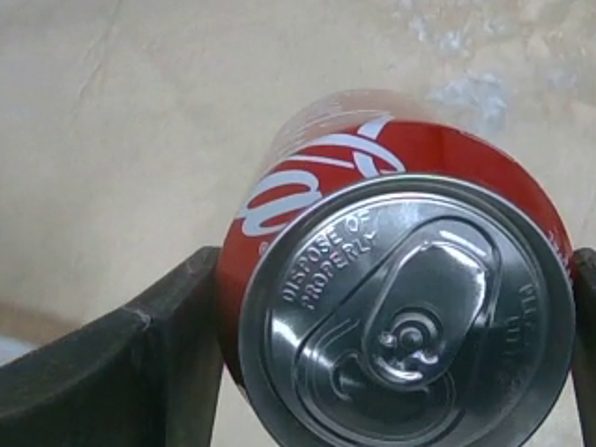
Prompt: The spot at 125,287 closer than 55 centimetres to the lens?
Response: yes

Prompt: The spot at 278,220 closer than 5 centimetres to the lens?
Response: no

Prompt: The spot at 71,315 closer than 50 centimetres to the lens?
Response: yes

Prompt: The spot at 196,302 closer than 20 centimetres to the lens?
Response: yes

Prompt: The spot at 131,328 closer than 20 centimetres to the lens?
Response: yes

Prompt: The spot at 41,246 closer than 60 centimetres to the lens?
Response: yes

